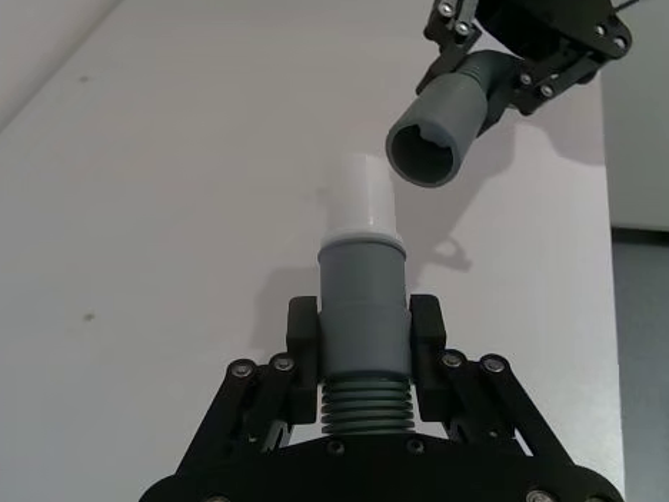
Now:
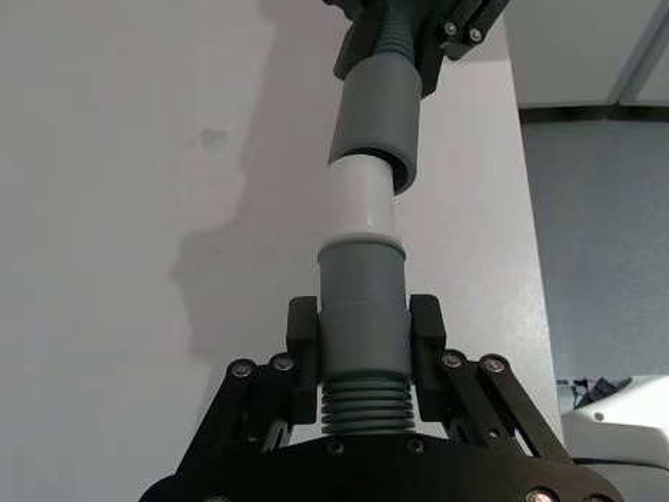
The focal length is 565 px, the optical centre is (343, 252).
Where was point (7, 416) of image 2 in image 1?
[116, 399]
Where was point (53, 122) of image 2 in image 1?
[194, 170]
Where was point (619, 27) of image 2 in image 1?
out of view
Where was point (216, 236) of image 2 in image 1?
[314, 281]
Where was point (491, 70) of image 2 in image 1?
[585, 173]
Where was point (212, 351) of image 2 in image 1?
hidden
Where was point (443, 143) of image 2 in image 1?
[532, 231]
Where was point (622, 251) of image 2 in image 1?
out of view
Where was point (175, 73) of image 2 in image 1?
[299, 144]
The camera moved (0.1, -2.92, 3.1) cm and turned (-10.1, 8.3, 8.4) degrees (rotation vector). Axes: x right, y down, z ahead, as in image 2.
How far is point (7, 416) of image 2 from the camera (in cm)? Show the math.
In image 1: (116, 399)
Lens distortion: small
Without the rotation = (116, 399) rotated by (10.1, -8.3, -8.4) degrees = (43, 341)
Parallax in y = 341 − 416 = -75 px
Pixels from centre = 341 − 252 = 89 px
Depth = (focal length × move down − pixels from centre × move ahead) / parallax = (565 × (-2.92) − 89 × 3.1) / (-75) = (-1649.8 − 275.9) / (-75) = -1925.7 / (-75) = 25.7 cm
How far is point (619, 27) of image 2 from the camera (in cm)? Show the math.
In image 1: out of view, so can't triangulate
Depth ≈ 99.3 cm
